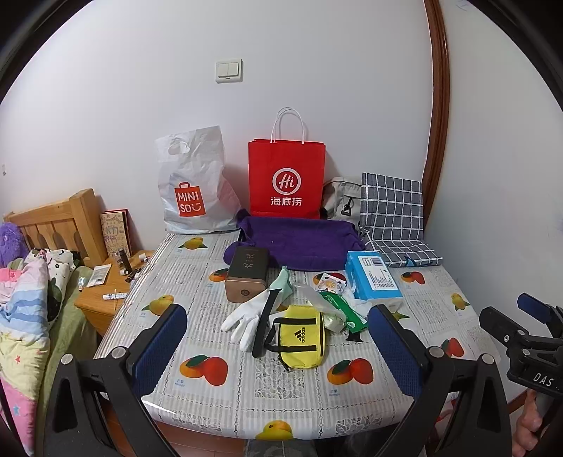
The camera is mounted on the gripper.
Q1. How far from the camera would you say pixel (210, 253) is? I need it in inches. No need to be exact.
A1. 23 in

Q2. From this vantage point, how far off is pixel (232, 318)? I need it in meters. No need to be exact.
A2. 0.37 m

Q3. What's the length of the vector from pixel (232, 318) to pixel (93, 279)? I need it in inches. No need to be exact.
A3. 29 in

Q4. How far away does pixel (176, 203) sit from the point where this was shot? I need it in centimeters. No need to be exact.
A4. 58 cm

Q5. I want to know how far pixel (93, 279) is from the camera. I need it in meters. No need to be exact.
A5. 0.65 m

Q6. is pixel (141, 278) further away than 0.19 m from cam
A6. Yes

